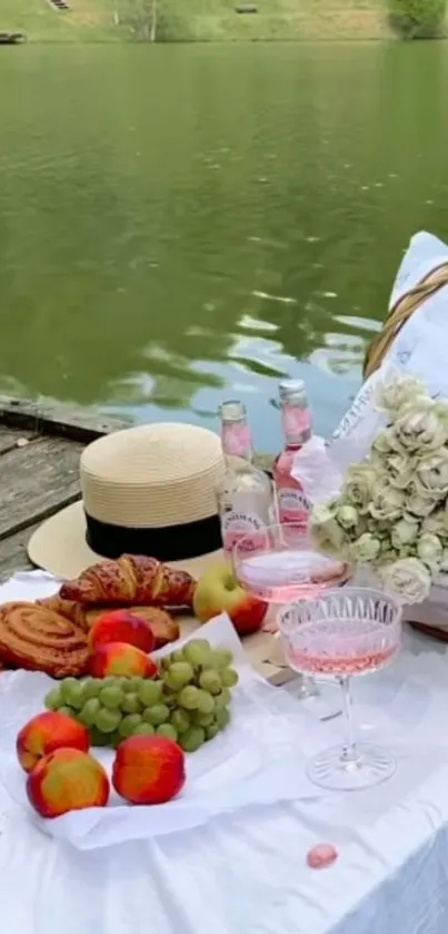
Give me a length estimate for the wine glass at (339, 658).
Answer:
about 0.16 m
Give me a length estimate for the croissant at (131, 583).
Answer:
about 0.12 m
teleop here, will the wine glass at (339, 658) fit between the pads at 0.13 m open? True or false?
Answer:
true
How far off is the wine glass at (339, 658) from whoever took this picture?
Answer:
about 1.64 m
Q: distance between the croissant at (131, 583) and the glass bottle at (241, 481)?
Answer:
about 0.15 m
